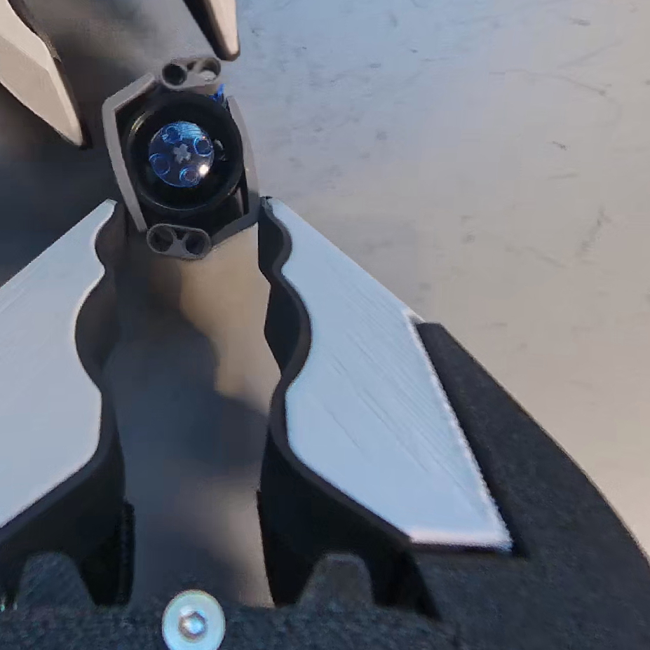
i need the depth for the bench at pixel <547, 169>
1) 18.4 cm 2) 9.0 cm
1)

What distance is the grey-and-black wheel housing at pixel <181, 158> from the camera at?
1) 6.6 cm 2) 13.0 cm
2)

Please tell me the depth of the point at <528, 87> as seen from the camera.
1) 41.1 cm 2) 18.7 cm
2)

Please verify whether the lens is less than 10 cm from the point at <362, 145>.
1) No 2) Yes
1)

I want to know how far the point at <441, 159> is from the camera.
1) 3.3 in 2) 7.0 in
2)

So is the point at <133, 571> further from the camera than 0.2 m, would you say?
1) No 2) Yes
1)

